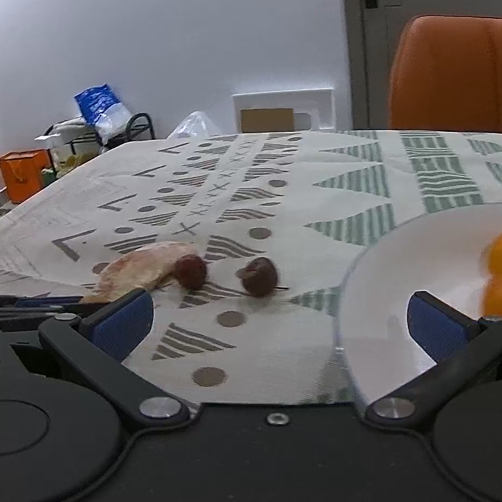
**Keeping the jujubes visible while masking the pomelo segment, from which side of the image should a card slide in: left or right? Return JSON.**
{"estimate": "left"}

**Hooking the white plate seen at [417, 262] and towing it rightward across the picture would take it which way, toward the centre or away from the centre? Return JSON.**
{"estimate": "away from the centre"}

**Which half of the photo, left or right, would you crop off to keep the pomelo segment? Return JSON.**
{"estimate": "right"}

